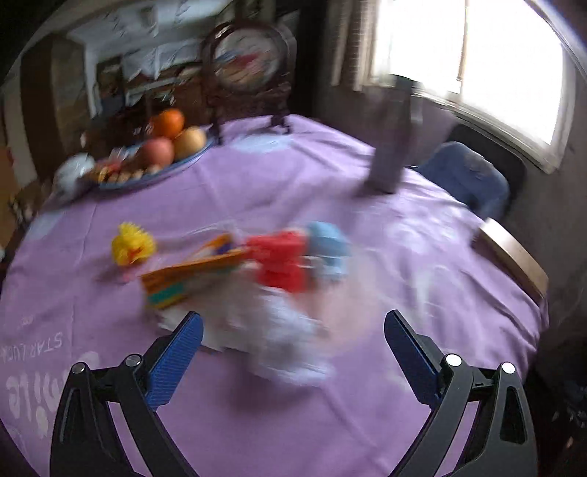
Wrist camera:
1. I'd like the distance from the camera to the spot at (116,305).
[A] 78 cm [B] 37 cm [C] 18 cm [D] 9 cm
[C] 18 cm
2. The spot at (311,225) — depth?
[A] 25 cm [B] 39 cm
[A] 25 cm
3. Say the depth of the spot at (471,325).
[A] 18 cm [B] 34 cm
[A] 18 cm
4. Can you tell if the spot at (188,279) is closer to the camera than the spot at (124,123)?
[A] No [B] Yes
[B] Yes
